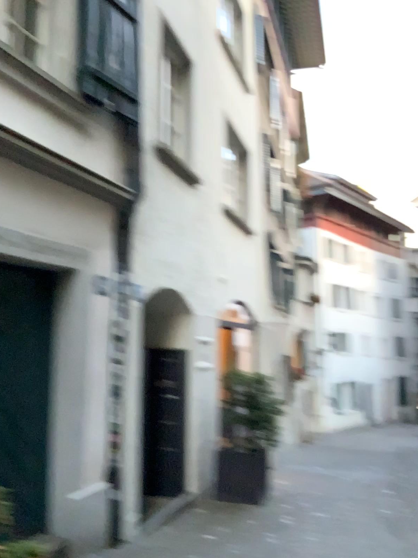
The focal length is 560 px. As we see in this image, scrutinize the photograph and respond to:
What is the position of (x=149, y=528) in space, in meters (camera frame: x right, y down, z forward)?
(-0.52, 2.17, 4.89)

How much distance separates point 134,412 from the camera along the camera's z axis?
4.82 meters

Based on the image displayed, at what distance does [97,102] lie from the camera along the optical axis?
4.55 m

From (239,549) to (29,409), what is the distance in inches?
78.9

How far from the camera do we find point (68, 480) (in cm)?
428

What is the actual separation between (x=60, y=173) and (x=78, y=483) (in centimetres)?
234

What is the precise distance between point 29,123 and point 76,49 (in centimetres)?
98

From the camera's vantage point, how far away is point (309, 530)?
4875 mm

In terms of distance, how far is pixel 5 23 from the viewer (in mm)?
3828

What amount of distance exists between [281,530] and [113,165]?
11.3 ft

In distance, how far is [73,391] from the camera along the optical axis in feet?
14.2

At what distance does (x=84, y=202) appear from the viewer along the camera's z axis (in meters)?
4.42

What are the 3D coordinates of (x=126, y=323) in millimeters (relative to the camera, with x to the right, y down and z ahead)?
(-704, 375, 4804)

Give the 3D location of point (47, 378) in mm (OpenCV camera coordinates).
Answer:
(-1213, 745, 4252)

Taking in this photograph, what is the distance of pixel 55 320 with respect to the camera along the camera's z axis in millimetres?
4330

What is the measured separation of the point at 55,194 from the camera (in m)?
4.07
